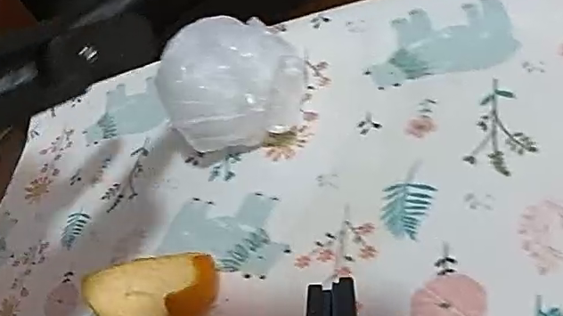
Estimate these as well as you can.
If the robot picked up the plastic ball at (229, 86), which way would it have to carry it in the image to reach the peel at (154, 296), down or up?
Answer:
down
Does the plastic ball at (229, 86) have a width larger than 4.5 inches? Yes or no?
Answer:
No.
